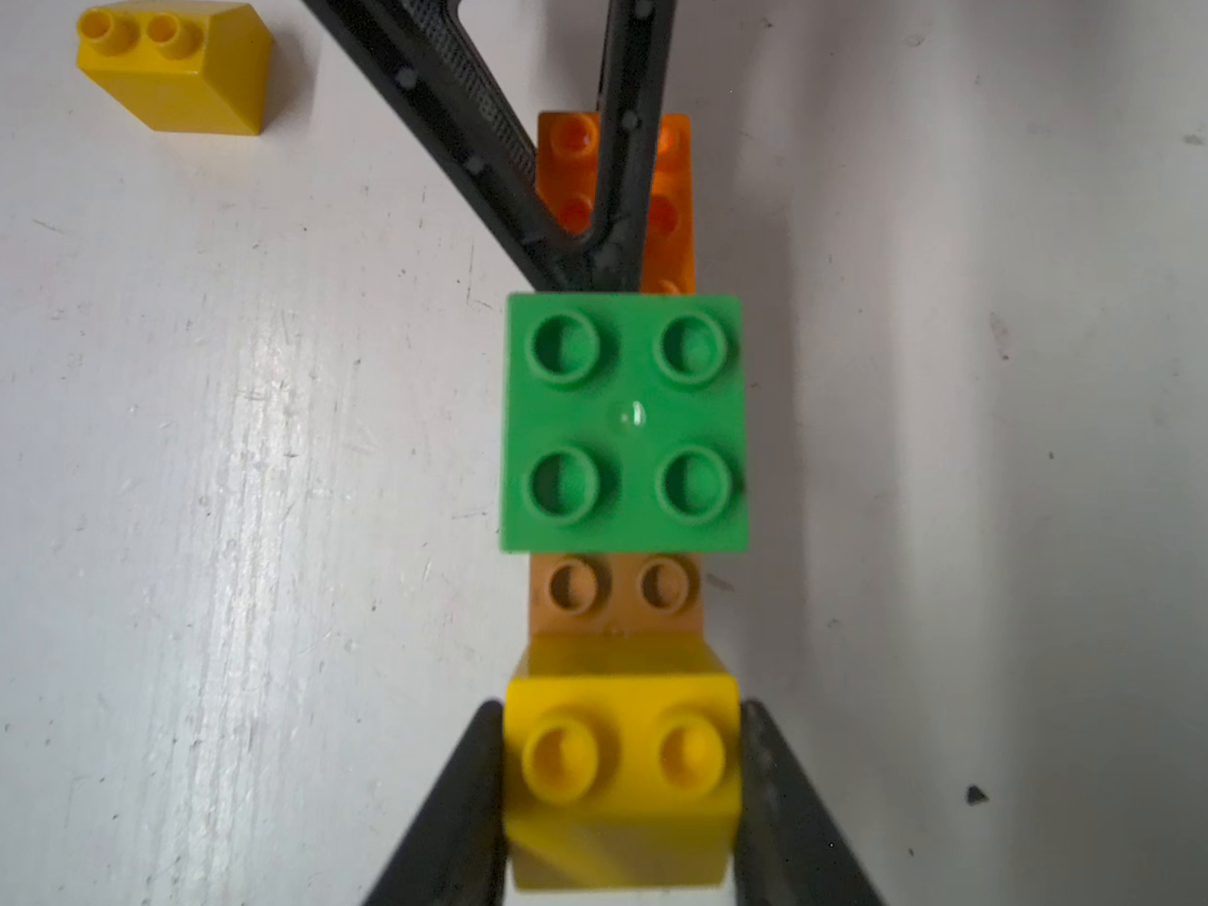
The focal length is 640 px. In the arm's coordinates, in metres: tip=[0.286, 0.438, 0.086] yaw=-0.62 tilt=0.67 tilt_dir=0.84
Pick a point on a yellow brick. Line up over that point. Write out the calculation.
Yellow brick: pixel (623, 775)
Going straight down, the gripper lands at: (617, 733)
Gap right in the image ≈ 0.000 m
Gap up in the image ≈ 0.000 m
Image right, in the arm's axes = (cos(yaw), sin(yaw)) = (cos(-0.62), sin(-0.62)) = (0.814, -0.581)
Image up, in the arm's axes = (-sin(yaw), cos(yaw)) = (0.581, 0.814)
Move = gap right * image right + gap up * image up = 0.000 * (0.814, -0.581) + 0.000 * (0.581, 0.814) = (0.000, 0.000) m
Goal = tip + move = (0.286, 0.438) + (0.000, 0.000) = (0.286, 0.438) m
Distance to move = sqrt(0.000^2 + 0.000^2) = 0.000 m
Lined up already (within 0.02 m)? 0.000 < 0.02, so yes
